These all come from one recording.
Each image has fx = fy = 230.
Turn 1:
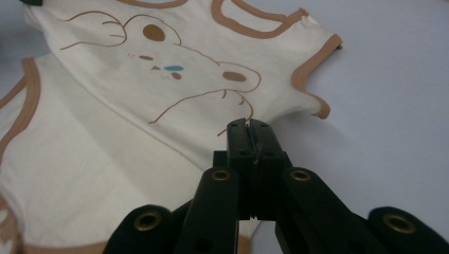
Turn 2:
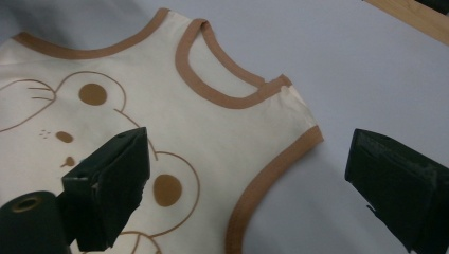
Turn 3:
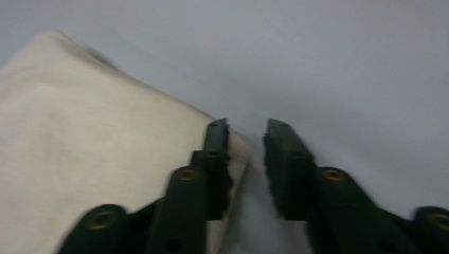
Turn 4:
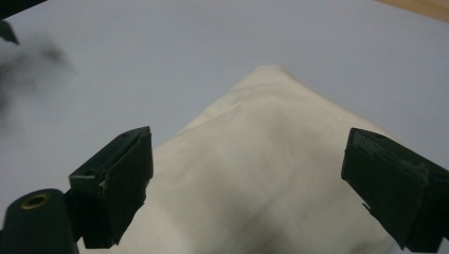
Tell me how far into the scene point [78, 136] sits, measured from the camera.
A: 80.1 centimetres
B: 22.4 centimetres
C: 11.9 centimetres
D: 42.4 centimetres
B
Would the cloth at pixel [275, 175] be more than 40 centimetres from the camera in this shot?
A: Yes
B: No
B
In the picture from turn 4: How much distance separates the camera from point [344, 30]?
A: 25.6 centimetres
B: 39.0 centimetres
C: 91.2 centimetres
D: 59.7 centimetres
A
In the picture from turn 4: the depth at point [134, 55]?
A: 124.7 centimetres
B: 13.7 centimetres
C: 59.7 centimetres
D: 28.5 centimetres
D
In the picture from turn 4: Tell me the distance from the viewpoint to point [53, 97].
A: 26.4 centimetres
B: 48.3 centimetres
A
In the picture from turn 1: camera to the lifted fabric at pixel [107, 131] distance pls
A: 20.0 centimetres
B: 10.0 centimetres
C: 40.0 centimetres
A
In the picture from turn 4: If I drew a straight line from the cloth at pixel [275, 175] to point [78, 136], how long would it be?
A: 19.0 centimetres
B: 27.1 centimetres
A
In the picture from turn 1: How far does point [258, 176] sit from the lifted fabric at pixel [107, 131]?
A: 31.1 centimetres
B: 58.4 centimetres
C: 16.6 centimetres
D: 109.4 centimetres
C
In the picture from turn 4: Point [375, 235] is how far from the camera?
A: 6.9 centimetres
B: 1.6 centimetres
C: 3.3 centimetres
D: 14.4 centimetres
D
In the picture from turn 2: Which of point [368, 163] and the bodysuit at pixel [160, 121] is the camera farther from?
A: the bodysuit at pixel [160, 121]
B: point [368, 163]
A
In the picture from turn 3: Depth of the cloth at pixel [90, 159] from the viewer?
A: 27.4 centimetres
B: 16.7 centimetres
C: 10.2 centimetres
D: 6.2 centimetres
C
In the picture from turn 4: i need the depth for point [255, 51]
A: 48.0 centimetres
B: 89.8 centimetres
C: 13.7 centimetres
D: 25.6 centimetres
D
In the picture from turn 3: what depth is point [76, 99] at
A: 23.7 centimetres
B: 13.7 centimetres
B
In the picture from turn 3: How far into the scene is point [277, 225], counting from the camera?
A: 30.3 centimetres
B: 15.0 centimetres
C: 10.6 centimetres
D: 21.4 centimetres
C
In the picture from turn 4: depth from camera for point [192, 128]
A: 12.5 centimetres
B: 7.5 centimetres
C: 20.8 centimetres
C
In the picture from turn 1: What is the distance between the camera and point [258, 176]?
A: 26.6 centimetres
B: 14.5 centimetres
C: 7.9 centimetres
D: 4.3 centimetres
C
